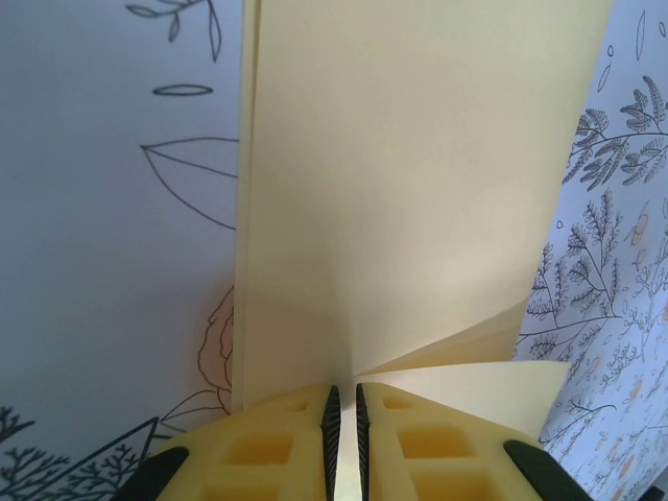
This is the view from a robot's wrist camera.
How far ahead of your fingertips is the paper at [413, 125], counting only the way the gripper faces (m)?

0.015 meters

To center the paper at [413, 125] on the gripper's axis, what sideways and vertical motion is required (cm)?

right: 1.3 centimeters / up: 5.9 centimeters

